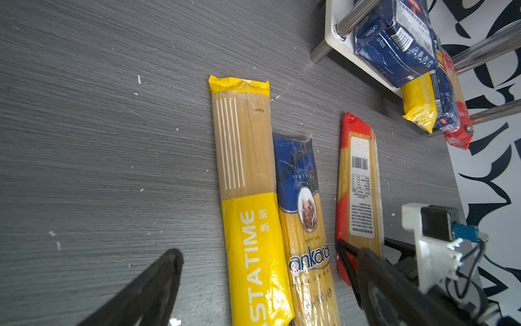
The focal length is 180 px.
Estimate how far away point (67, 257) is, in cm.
15.5
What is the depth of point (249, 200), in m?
0.204
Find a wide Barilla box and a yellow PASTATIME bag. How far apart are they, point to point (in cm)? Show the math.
Wide Barilla box: at (393, 33), depth ≈ 28.5 cm
Yellow PASTATIME bag: at (257, 269), depth ≈ 18.8 cm
Gap across the image ≈ 35.6 cm
Depth gap = 28.5 - 18.8 = 9.7 cm
Distance = √(gap across the image² + depth gap²) = √(35.6² + 9.7²) = 36.9 cm
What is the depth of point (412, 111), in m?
0.359
